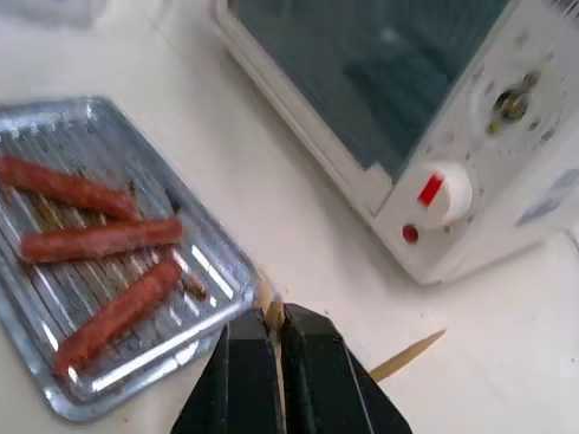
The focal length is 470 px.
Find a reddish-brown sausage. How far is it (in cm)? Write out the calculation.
Position in the image: (137, 300)
Endpoints: (56, 371), (179, 266)
Span in pixels = √((179 − 56)² + (371 − 266)²) = 162 px
Real span ≈ 9.0 cm
Distance from the camera = focal length × real span / span in pixels = 470 × 9.0 / 162 = 26.1 cm
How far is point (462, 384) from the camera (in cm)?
29.5
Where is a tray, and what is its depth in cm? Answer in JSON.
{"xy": [83, 135], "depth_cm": 34.0}
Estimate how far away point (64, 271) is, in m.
0.27
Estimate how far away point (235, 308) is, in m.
0.29
